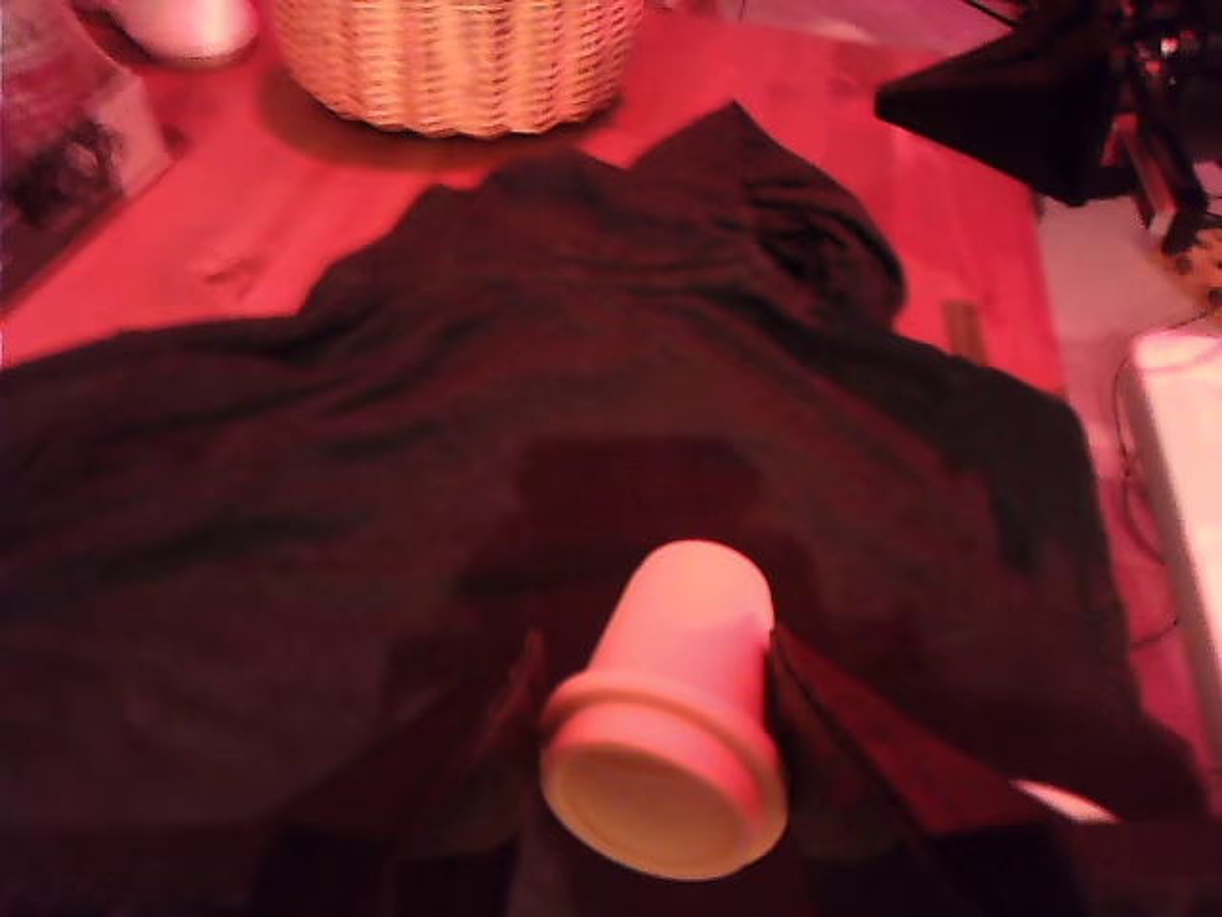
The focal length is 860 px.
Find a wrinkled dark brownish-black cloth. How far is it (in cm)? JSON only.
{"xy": [384, 495], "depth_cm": 33.6}
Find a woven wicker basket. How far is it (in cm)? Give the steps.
Pixel: (459, 58)
Edge pixels: (289, 69), (621, 69)
Apparent size = 621 - 289 = 332 px
Physical size ≈ 19.7 cm
Depth = focal length × physical size / apparent size = 860 × 19.7 / 332 = 51.0 cm
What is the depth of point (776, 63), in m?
0.625
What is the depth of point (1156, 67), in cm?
28.5
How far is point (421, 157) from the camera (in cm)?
51.3
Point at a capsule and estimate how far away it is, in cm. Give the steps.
Pixel: (674, 711)
Edge pixels: (544, 722), (762, 705)
Apparent size = √((762 - 544)² + (722 - 705)²) = 219 px
Physical size ≈ 2.9 cm
Depth = focal length × physical size / apparent size = 860 × 2.9 / 219 = 11.4 cm
